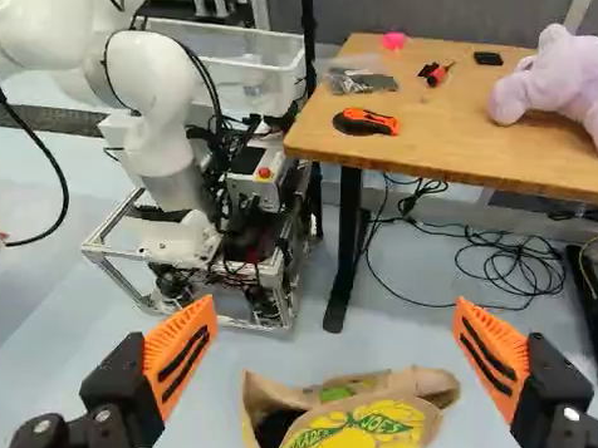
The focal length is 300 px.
sensor-to-orange-black cutter seen at (367, 122) distance: 52.0 centimeters.
sensor-to-spot at pixel (397, 299) distance: 105.4 centimeters.
sensor-to-bag seen at (341, 441) distance: 64.4 centimeters.
sensor-to-spot at pixel (417, 443) distance: 68.6 centimeters.
sensor-to-spot at pixel (147, 123) distance: 53.9 centimeters.
sensor-to-spot at pixel (499, 438) distance: 72.9 centimeters.
